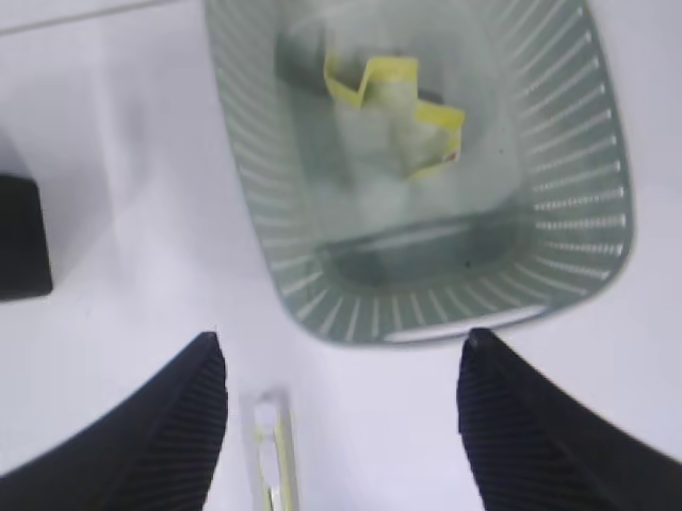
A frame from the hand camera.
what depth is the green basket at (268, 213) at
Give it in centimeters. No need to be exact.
27 cm
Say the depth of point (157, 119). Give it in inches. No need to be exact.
12 in
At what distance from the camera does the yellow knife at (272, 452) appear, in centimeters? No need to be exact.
30 cm
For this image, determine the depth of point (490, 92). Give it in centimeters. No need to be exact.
30 cm
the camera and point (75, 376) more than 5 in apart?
yes
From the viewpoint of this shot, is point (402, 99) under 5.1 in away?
no
